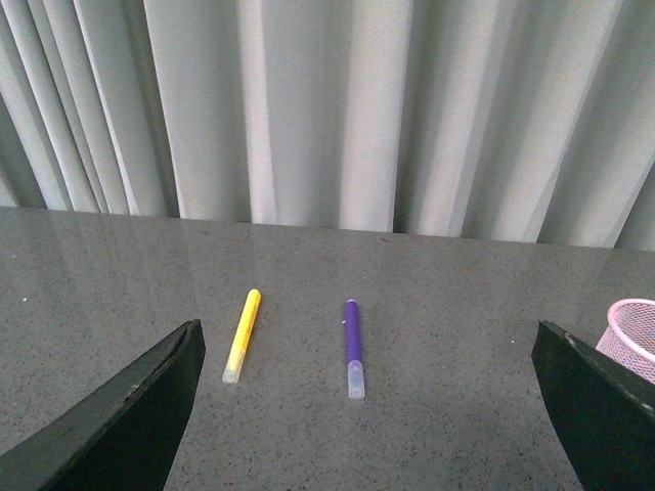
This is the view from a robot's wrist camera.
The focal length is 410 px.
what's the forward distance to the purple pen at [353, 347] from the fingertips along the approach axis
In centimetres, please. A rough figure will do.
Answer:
25cm
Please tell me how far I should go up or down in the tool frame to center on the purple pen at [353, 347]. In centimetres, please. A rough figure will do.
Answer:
24cm down
